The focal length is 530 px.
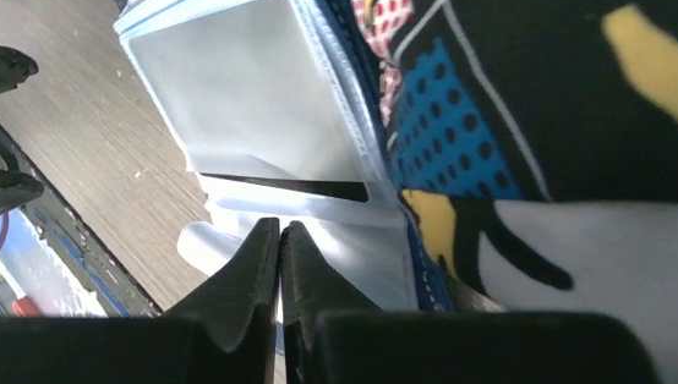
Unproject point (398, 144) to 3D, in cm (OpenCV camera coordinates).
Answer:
(1.1, -0.9, 10.5)

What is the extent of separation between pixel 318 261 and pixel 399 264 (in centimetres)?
3.0

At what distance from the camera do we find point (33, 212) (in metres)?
0.456

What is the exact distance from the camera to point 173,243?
26.4 cm

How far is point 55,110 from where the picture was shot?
29.6cm

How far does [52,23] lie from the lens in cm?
23.9

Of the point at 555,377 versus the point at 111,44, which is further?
the point at 111,44

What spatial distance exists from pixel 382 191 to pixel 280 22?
46 mm

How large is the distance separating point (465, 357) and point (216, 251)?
0.505 ft

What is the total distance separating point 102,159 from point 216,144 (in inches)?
5.56

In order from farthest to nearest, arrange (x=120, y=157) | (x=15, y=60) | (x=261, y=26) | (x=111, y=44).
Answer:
(x=120, y=157) > (x=111, y=44) > (x=15, y=60) > (x=261, y=26)

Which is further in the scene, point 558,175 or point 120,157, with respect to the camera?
point 120,157

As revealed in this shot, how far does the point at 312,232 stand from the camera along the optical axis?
15.3 cm

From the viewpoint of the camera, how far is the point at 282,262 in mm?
117

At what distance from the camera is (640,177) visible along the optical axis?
7.5cm

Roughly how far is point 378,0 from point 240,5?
0.047 metres

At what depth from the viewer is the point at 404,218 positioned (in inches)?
5.03

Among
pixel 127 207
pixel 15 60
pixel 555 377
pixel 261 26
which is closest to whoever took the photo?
pixel 555 377

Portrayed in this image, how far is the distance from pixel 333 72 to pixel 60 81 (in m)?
0.211

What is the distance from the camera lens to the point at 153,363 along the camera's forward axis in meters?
0.032

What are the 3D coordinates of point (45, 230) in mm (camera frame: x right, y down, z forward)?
(-262, 35, 451)

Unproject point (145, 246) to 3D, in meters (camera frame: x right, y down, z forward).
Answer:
(-0.112, 0.031, 0.298)

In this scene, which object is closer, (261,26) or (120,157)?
(261,26)
